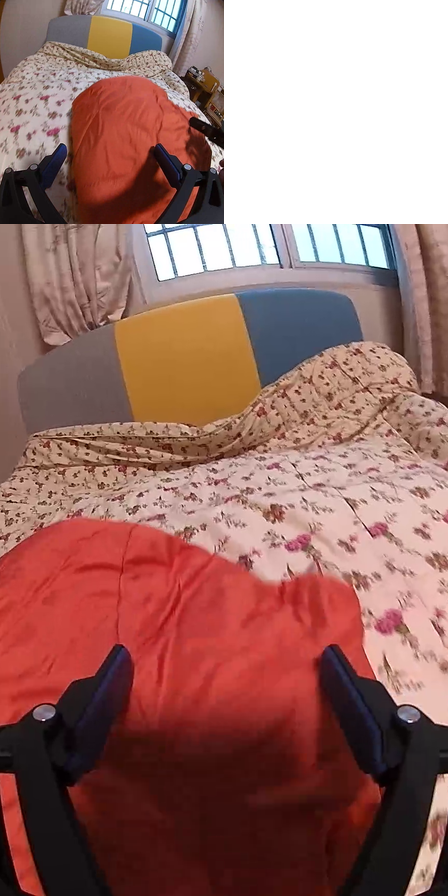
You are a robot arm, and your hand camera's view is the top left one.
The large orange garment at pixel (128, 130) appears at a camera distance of 12.3 cm.
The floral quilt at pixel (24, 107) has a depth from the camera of 20.7 cm.
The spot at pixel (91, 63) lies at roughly 79.2 cm from the camera.
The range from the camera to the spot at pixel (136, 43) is 83.7 cm.
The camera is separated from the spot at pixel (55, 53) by 68.3 cm.
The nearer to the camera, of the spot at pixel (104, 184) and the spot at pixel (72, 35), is the spot at pixel (104, 184).
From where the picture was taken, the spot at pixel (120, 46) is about 81.6 cm away.
